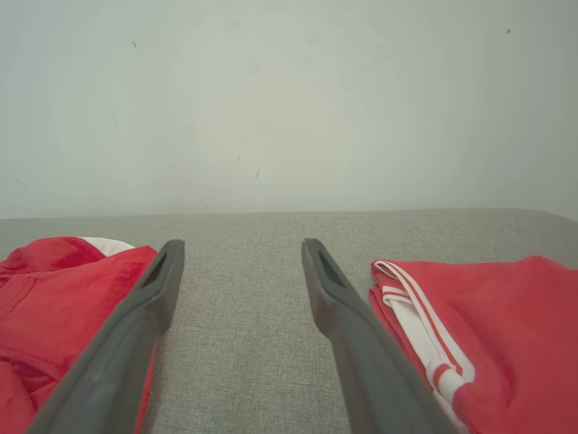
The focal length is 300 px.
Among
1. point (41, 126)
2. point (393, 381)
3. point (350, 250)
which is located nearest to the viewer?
point (393, 381)

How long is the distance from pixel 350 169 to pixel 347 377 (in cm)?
49.2

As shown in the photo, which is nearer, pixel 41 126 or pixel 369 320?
pixel 369 320

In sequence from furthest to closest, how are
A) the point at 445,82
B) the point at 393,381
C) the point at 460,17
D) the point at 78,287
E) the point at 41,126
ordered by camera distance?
the point at 41,126, the point at 445,82, the point at 460,17, the point at 78,287, the point at 393,381

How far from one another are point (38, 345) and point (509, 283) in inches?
12.31

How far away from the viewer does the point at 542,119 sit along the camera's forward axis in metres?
0.479

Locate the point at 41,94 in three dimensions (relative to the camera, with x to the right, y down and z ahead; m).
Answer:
(-0.465, -0.231, 0.492)

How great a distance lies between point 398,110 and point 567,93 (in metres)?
0.235

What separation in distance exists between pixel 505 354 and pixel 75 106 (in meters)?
0.674

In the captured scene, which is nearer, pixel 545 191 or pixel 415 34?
pixel 415 34

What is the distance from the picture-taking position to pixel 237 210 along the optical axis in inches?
23.48

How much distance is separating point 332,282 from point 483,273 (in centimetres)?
20.8

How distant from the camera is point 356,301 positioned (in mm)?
81

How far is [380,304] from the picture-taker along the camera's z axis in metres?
0.237

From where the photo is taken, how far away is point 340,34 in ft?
1.415

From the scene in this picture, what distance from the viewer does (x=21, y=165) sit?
0.573 m

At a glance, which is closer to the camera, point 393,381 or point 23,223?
point 393,381

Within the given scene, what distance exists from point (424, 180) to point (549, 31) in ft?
0.831

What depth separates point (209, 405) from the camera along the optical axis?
18.0 cm

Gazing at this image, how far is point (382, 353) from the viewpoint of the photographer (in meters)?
0.067

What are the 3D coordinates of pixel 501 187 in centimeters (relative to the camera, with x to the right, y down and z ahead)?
(35.9, -5.0, 54.0)

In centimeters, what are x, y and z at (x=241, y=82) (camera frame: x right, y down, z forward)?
(-7.6, -21.7, 47.1)

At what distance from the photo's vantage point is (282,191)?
22.38 inches
